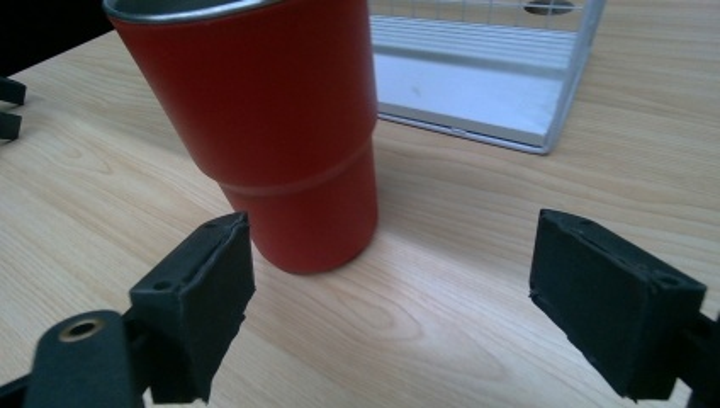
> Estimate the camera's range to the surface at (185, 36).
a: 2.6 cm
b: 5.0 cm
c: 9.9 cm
c
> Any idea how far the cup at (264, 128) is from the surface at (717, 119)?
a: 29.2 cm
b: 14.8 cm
a
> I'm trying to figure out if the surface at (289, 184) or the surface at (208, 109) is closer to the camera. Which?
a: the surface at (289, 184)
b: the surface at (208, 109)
b
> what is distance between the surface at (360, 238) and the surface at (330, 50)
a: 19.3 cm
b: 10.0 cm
b
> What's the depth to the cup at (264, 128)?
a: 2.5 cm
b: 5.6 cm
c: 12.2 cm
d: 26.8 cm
c
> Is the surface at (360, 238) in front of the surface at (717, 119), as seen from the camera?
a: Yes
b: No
a
